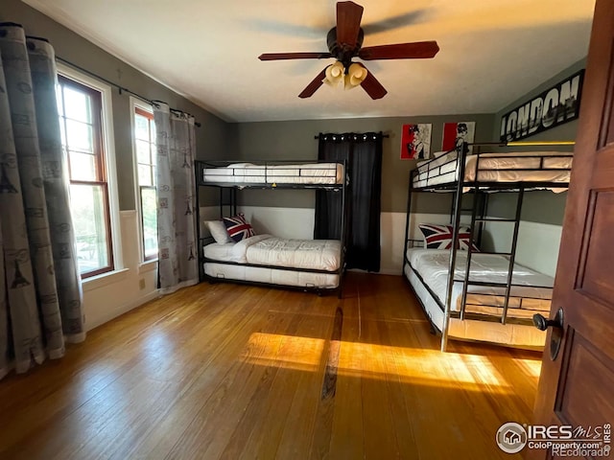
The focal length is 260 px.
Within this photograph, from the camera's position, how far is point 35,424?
136 centimetres

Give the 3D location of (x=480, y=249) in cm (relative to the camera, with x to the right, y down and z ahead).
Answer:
(246, 28, 372)

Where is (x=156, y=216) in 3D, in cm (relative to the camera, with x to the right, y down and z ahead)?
(-170, -16, 296)

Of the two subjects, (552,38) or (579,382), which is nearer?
(579,382)

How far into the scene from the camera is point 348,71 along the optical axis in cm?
194

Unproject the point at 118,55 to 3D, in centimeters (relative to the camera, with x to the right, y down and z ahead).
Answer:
(-169, -157, 235)

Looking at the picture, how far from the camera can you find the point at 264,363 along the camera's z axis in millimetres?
1880

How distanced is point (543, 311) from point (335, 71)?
2353mm

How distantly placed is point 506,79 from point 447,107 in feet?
2.88

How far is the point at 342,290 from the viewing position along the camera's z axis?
3338 millimetres

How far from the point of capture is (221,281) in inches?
138

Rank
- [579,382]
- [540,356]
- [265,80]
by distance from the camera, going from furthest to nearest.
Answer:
[265,80] > [540,356] > [579,382]

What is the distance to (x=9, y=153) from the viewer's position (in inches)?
61.7

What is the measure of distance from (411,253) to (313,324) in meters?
1.82

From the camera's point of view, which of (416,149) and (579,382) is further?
(416,149)

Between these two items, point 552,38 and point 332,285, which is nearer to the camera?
point 552,38

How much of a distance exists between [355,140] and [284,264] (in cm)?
217

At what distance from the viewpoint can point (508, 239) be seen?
311 centimetres

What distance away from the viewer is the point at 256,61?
2.38 m

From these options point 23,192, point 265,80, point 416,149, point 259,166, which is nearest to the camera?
point 23,192

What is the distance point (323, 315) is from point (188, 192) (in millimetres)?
2163

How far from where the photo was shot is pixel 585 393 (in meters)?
0.67

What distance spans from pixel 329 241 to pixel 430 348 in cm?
202
